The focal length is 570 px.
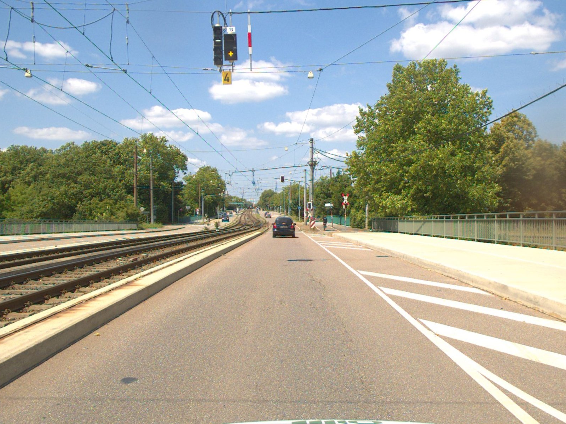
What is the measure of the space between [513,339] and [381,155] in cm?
4456

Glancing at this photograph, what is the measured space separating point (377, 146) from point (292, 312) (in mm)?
41535

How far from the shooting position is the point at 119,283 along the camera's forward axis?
10.8 meters

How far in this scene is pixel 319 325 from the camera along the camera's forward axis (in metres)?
7.72

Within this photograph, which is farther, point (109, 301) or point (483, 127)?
point (483, 127)

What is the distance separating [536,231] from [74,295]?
15.8m

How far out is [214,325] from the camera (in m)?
7.65

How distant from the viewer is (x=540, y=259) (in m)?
14.2

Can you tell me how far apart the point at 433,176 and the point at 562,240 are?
2682 cm

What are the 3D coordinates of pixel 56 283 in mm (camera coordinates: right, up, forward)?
(-4500, -1364, 11569)

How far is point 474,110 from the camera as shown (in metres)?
49.1

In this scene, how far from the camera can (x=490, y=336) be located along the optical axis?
7.01 m

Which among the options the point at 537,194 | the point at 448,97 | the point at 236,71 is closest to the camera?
the point at 236,71

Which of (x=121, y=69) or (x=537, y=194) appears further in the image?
(x=537, y=194)

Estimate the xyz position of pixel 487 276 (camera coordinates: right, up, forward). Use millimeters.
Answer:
(4237, -1270, 11677)

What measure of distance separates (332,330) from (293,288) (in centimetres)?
411

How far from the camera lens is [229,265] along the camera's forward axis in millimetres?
16675

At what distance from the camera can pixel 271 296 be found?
33.6 ft

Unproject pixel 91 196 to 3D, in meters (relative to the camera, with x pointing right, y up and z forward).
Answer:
(-26.38, 2.05, 79.90)

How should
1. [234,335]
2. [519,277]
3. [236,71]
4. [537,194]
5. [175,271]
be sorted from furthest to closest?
[537,194] → [236,71] → [175,271] → [519,277] → [234,335]

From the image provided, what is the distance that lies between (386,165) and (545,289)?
37.4 meters

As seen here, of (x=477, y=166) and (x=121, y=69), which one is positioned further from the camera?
(x=477, y=166)

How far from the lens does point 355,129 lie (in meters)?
52.3
